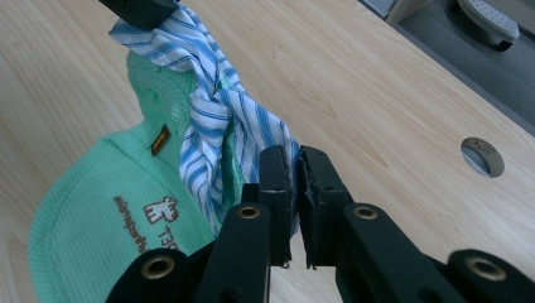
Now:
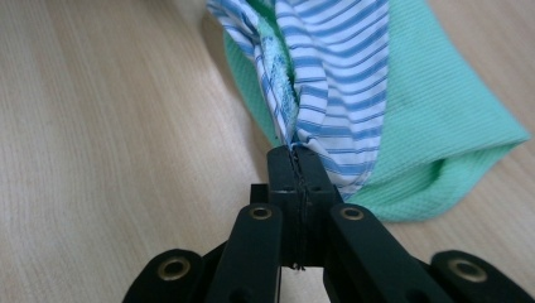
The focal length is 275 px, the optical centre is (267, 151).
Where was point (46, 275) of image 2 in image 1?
out of view
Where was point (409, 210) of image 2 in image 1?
out of view
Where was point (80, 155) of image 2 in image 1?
out of view
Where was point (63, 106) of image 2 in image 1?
out of view
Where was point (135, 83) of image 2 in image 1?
out of view
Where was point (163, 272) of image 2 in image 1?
on the gripper
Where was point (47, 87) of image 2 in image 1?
out of view
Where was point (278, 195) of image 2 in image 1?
on the gripper
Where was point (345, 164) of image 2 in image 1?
out of view
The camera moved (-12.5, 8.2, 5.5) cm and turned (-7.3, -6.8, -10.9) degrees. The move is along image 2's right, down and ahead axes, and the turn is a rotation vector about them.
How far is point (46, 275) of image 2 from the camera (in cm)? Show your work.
Same point in image 1: out of view, so can't triangulate
Estimated depth ≈ 10.9 cm
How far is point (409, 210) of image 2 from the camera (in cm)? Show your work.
Same point in image 1: out of view, so can't triangulate
Estimated depth ≈ 12.9 cm
